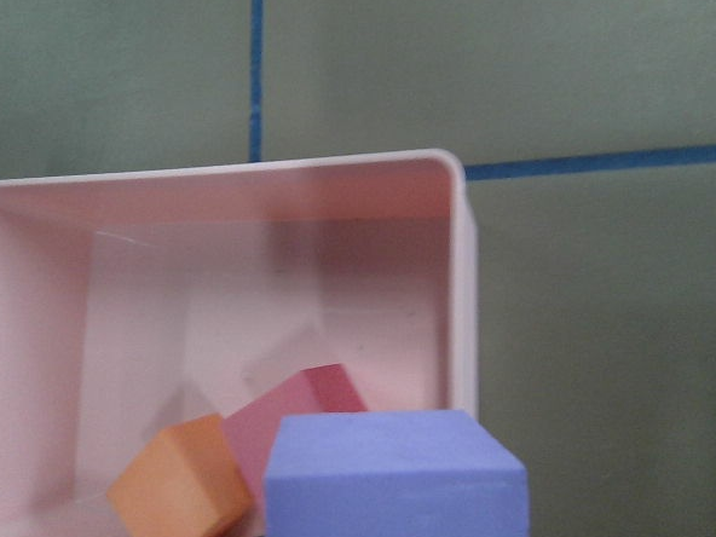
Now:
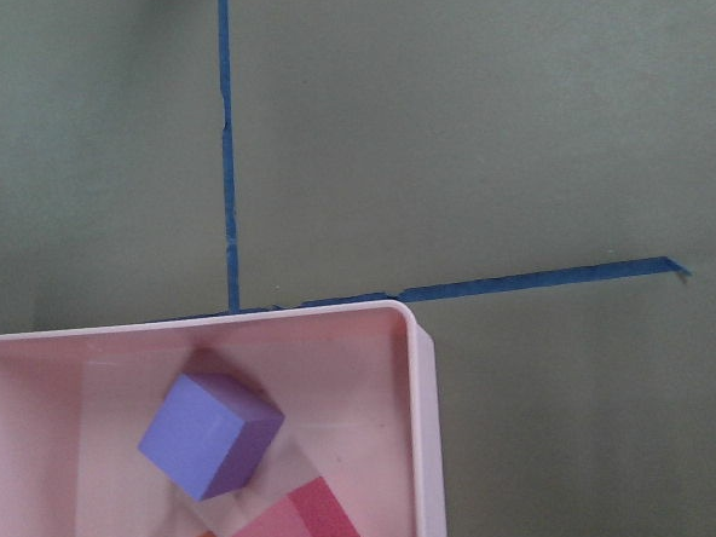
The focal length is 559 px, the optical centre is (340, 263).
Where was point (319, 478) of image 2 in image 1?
[338, 364]
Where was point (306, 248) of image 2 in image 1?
[341, 118]
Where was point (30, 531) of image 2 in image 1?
[30, 397]
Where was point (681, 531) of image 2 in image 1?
out of view
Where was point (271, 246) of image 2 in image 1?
[302, 114]
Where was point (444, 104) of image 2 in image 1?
out of view
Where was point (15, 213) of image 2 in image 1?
[27, 72]
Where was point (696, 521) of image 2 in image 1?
out of view
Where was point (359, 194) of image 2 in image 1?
[406, 57]
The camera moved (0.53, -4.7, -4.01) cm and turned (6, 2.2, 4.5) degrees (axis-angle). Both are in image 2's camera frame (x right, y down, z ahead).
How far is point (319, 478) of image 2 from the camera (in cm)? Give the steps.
Match in image 1: (338, 364)
Lens distortion: small
Without the rotation = (338, 364) rotated by (-6, -2.2, -4.5) degrees = (327, 427)
Disparity in y = 427 - 478 = -51 px
Pixels from centre = 427 - 263 = 164 px
Depth = (focal length * move down - pixels from centre * move ahead) / disparity = (559 * (-4.7) - 164 * (-4.01)) / (-51) = (-2627.3 - (-657.64)) / (-51) = -1969.66 / (-51) = 38.6 cm
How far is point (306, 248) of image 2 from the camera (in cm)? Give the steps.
Match in image 1: (341, 118)
Lens distortion: small
Without the rotation = (341, 118) rotated by (-6, -2.2, -4.5) degrees = (311, 180)
Disparity in y = 180 - 248 = -68 px
Pixels from centre = 180 - 263 = -83 px
Depth = (focal length * move down - pixels from centre * move ahead) / disparity = (559 * (-4.7) - (-83) * (-4.01)) / (-68) = (-2627.3 - 332.83) / (-68) = -2960.13 / (-68) = 43.5 cm
